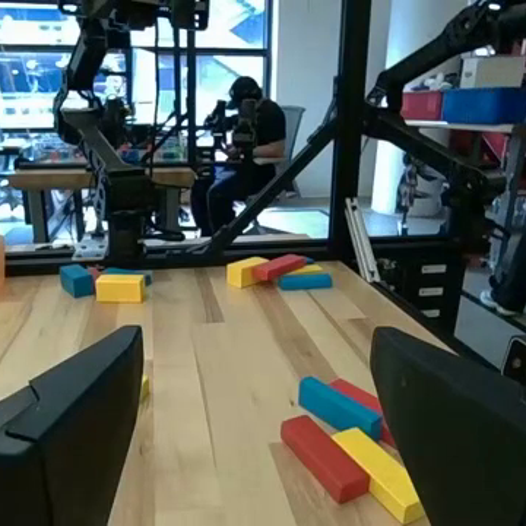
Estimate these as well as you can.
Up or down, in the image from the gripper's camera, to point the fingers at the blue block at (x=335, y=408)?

down

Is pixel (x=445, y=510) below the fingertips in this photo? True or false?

True

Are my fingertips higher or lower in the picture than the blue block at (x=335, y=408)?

Higher

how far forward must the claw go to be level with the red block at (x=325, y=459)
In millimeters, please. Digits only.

164

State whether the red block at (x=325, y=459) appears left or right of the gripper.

right

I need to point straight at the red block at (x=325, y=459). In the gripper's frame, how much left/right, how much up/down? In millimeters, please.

63 to the right; 179 down

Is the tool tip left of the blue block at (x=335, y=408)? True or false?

True

